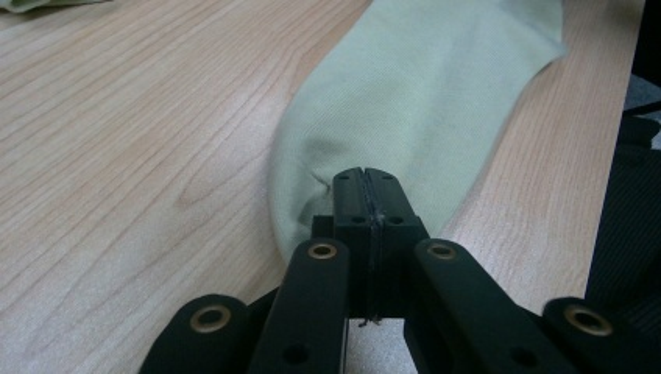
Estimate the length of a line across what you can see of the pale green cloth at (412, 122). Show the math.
Real span ~ 7.6 cm
Endpoints: (322, 61), (481, 169)
Span in pixels = sqrt((481 - 322)**2 + (169 - 61)**2) = 192 px
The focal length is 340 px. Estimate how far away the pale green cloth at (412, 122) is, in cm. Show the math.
Distance = focal length * real span / span in pixels = 340 * 7.6 / 192 = 13.5 cm
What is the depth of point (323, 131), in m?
0.108
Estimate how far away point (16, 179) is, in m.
0.101
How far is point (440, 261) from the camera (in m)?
0.067
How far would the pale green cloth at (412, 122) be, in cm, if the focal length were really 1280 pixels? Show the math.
Distance = focal length * real span / span in pixels = 1280 * 7.6 / 192 = 50.7 cm
